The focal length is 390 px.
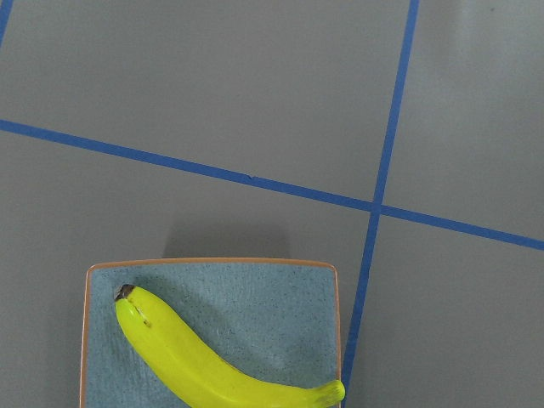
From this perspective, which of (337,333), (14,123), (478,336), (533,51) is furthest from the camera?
(533,51)

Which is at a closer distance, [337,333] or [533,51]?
[337,333]

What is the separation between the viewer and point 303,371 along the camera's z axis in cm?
34.2

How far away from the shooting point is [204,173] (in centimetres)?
39.7

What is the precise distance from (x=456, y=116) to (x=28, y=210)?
450mm

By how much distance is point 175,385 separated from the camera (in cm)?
30.7

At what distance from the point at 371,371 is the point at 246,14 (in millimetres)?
391

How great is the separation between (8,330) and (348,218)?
34.6 centimetres

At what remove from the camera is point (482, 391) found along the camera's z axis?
414 millimetres

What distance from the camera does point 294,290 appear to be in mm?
340

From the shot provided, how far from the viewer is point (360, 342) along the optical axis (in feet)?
1.32

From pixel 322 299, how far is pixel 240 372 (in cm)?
9.1

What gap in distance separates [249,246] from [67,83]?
242 mm

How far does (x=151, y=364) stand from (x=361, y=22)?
393mm

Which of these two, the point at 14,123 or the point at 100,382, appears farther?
the point at 14,123

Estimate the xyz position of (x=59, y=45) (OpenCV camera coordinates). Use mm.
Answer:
(-211, -159, 391)

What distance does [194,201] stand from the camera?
39.4 centimetres

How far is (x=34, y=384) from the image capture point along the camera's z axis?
368 mm

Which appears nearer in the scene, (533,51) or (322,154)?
(322,154)

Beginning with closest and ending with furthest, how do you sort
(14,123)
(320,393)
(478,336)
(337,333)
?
1. (320,393)
2. (337,333)
3. (14,123)
4. (478,336)

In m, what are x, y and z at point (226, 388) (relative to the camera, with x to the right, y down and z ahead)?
(-0.036, 0.144, 0.311)

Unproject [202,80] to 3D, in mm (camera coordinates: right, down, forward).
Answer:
(-71, -128, 404)

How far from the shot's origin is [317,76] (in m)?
0.42
